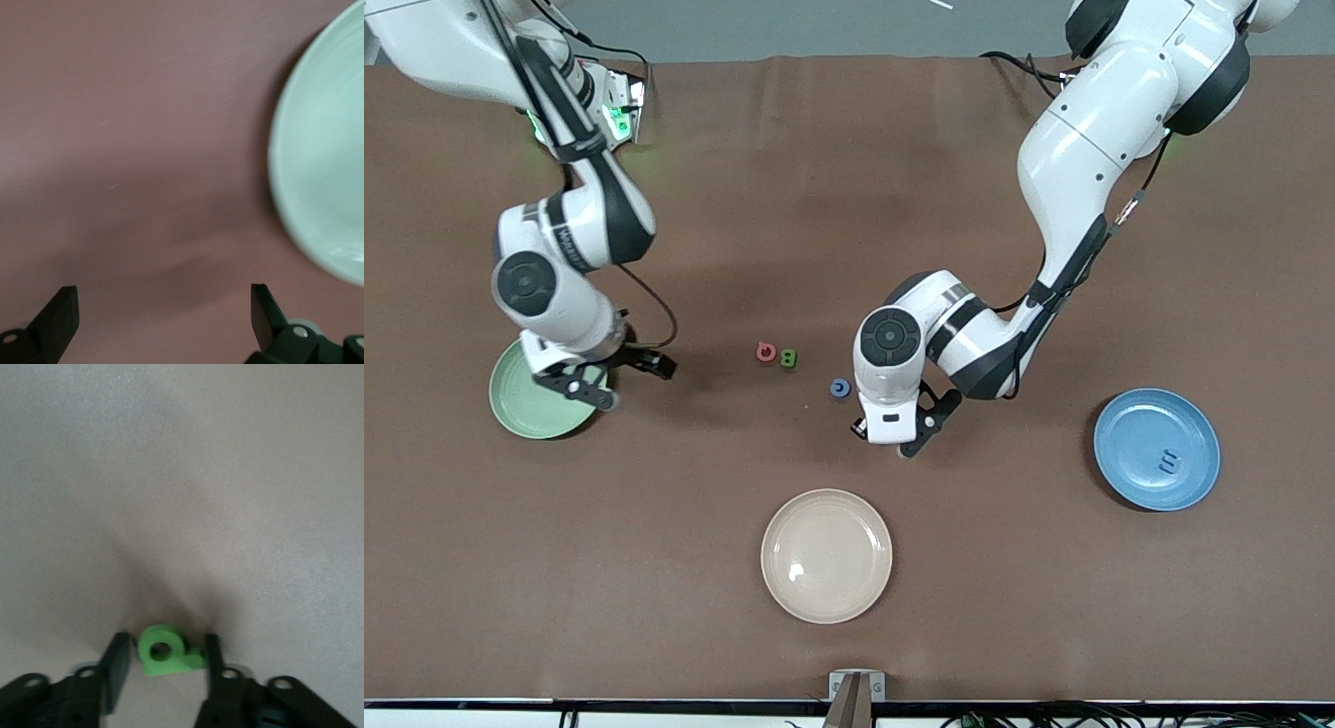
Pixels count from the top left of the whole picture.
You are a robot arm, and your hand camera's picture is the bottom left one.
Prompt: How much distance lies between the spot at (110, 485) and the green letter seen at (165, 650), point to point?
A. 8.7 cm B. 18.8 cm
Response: A. 8.7 cm

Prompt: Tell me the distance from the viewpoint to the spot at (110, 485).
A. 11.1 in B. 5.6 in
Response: B. 5.6 in

